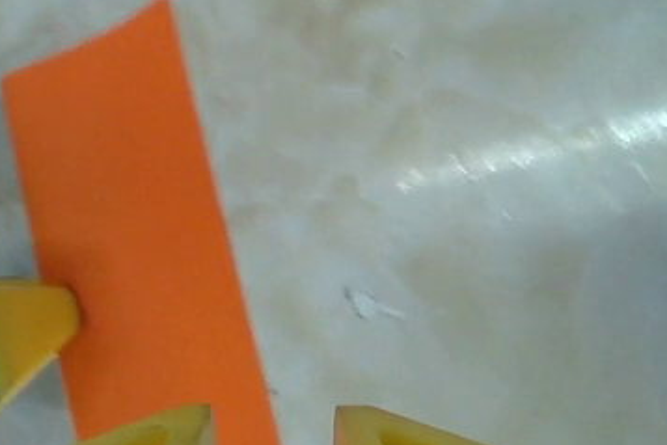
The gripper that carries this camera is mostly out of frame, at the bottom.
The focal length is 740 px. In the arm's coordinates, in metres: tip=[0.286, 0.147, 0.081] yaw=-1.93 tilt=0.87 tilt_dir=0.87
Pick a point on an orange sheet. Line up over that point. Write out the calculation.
Orange sheet: at (127, 222)
Spot straight below the gripper: (549, 301)
Error right in the picture ~ -0.148 m
Error up in the picture ~ -0.014 m, ignoring height (the point only appears above the landing spot because of the viewpoint)
Picture right, in the arm's axes = (cos(yaw), sin(yaw)) = (cos(-1.93), sin(-1.93)) = (-0.352, -0.936)
Picture up, in the arm's axes = (-sin(yaw), cos(yaw)) = (0.936, -0.352)
Move = error right * picture right + error up * picture up = -0.148 * (-0.352, -0.936) + (-0.014) * (0.936, -0.352) = (0.039, 0.143) m
Target = tip + move = (0.286, 0.147) + (0.039, 0.143) = (0.325, 0.290) m
Distance to move = sqrt(0.039**2 + 0.143**2) = 0.148 m
Already lined up (within 0.02 m)? 0.148 >= 0.02, so no
